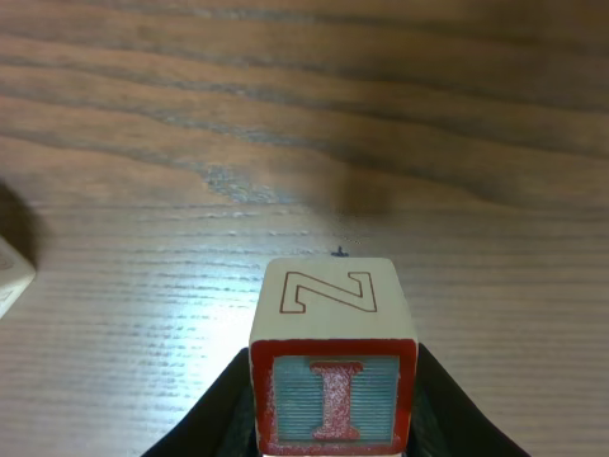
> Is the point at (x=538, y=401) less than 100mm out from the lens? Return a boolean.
false
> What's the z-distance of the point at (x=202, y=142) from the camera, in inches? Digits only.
6
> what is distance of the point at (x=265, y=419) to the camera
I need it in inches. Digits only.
3
